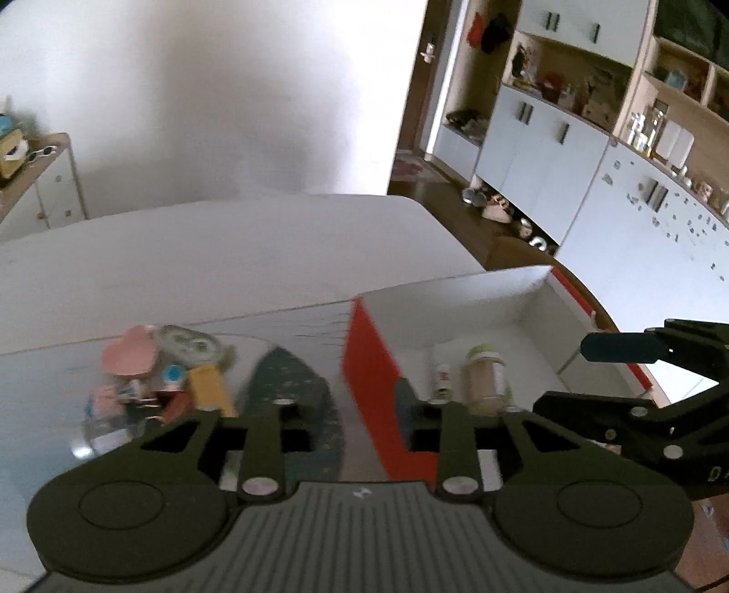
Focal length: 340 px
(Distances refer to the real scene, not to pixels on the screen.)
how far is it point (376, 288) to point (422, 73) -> Roughly 288 cm.
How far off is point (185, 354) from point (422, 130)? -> I get 314 cm.
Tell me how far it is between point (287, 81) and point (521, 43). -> About 190 cm apart.
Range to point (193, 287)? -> 38 cm.
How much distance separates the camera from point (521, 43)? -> That's 165 cm.
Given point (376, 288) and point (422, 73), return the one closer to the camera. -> That would be point (376, 288).
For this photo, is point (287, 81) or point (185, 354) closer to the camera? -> It's point (185, 354).
